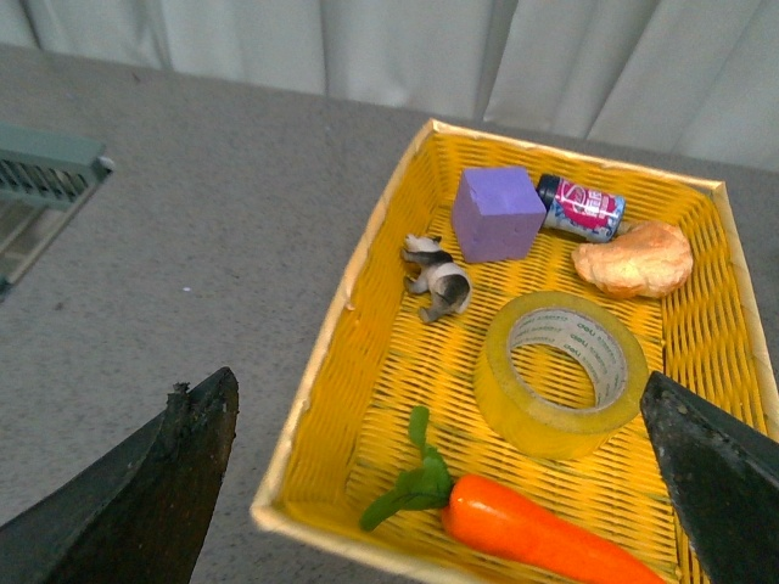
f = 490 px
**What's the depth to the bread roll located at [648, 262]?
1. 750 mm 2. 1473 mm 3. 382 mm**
3

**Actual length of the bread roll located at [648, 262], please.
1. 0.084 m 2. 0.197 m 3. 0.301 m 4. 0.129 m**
1

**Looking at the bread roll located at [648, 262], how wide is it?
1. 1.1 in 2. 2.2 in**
2

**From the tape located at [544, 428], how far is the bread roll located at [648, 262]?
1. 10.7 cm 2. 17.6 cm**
2

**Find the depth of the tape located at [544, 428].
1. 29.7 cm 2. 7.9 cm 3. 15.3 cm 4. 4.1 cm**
1

